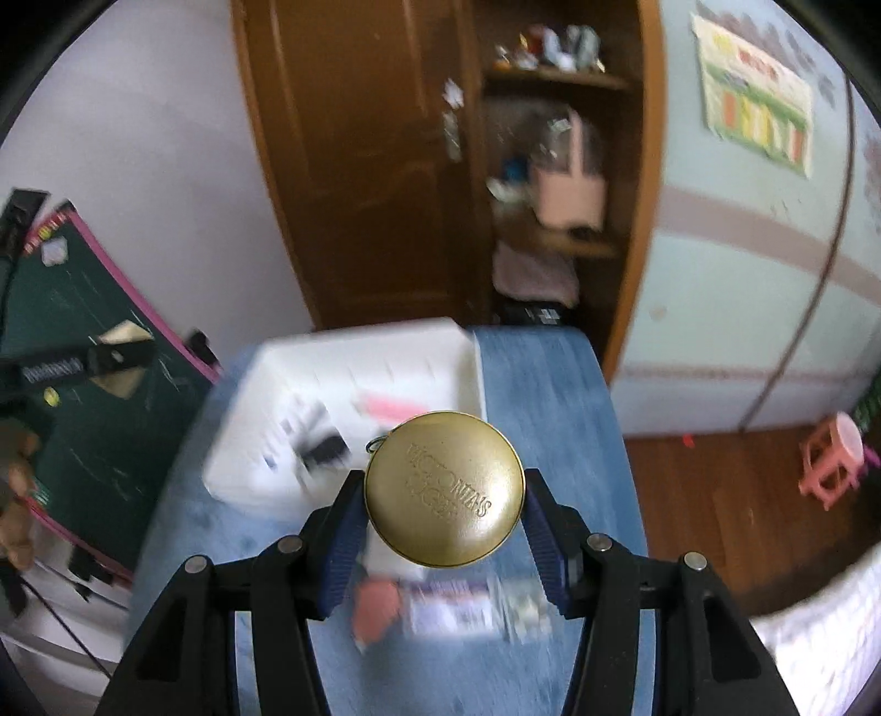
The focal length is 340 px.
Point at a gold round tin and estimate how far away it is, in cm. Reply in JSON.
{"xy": [445, 489], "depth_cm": 10.1}
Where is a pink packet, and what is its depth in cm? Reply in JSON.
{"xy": [375, 603], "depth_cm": 26.8}
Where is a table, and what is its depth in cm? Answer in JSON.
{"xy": [551, 386], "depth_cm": 44.8}
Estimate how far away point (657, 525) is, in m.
0.87
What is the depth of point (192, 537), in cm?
32.8
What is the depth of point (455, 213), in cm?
117.6
